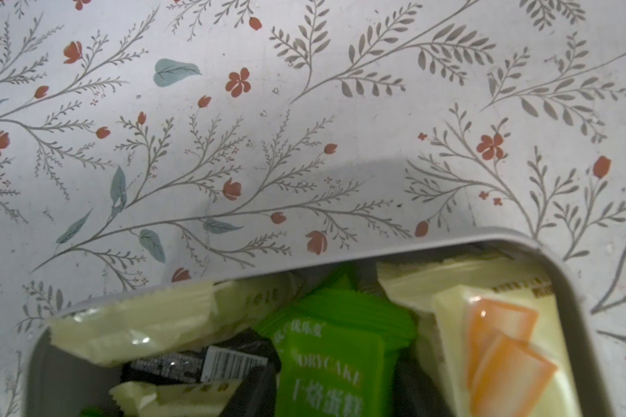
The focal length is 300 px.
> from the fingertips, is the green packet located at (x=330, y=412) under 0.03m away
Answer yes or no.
Yes.
